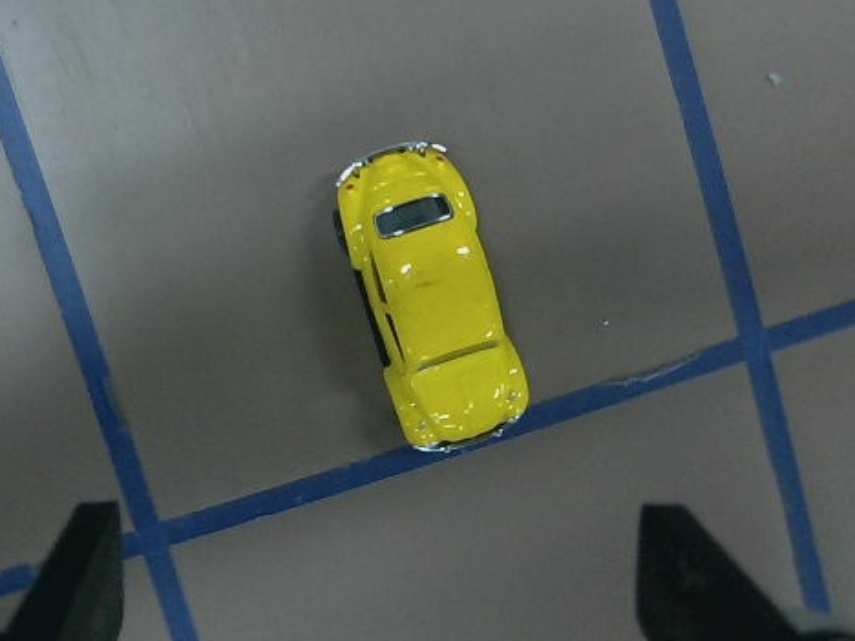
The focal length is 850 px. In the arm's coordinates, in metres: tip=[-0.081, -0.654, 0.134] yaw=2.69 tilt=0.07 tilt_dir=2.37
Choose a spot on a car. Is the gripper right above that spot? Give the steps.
Car: pixel (404, 216)
Where the gripper would land: (316, 333)
Error right in the picture ≈ 0.028 m
Error up in the picture ≈ 0.043 m
Picture right, in the arm's axes = (cos(yaw), sin(yaw)) = (cos(2.69), sin(2.69)) = (-0.900, 0.436)
Picture up, in the arm's axes = (-sin(yaw), cos(yaw)) = (-0.436, -0.900)
Move = error right · picture right + error up · picture up = 0.028 · (-0.900, 0.436) + 0.043 · (-0.436, -0.900) = (-0.044, -0.026) m
New position = tip + move = (-0.081, -0.654) + (-0.044, -0.026) = (-0.125, -0.680) m
Distance to move = √((-0.044)² + (-0.026)²) = 0.051 m
Lined up (within 0.02 m)? 0.051 ≥ 0.02, so no
